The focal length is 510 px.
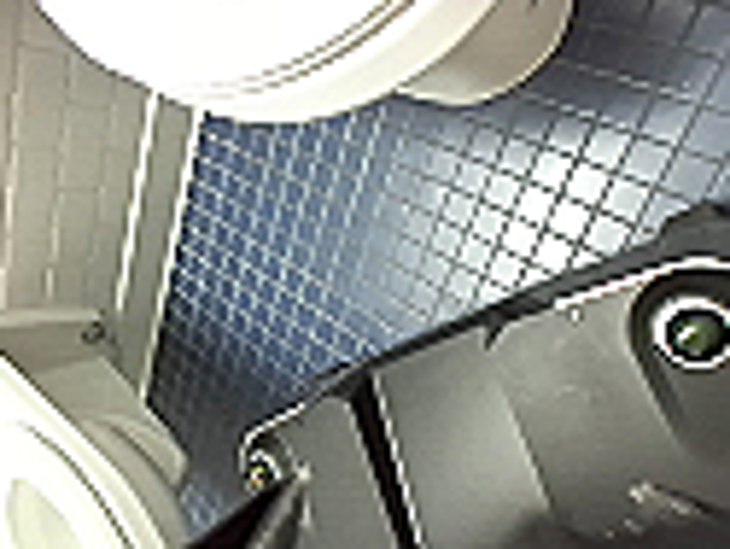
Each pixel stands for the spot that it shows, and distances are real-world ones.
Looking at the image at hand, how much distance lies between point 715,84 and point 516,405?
1.451 ft

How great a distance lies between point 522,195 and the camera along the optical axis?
2.368 ft

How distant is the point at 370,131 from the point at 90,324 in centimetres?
72.5

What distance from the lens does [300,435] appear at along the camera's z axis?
0.65 m

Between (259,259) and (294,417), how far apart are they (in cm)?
46.1

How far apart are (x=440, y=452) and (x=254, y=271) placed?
24.19 inches

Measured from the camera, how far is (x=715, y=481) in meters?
0.40

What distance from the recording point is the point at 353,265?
91.2 cm

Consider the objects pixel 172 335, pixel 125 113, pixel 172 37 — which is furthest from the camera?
pixel 172 335

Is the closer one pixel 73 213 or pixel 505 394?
pixel 505 394

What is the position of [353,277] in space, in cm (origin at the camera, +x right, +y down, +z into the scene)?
(-2.0, 0.5, 91.6)

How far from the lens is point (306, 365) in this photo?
100.7 cm

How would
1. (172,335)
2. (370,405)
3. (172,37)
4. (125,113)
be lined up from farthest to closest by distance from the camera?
(172,335) > (125,113) > (370,405) > (172,37)

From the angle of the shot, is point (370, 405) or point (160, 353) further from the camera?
point (160, 353)

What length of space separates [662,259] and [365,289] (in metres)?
0.56

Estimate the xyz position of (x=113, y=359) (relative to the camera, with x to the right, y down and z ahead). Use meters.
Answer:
(-0.573, 0.194, 1.183)

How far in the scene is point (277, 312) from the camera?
3.395ft

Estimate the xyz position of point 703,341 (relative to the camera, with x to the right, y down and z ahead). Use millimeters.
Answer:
(257, 51, 375)

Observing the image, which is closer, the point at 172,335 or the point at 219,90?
the point at 219,90

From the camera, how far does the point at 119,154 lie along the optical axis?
100.4cm

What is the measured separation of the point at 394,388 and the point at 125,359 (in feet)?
2.94

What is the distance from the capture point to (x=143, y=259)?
1.16 meters

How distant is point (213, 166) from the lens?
42.98 inches
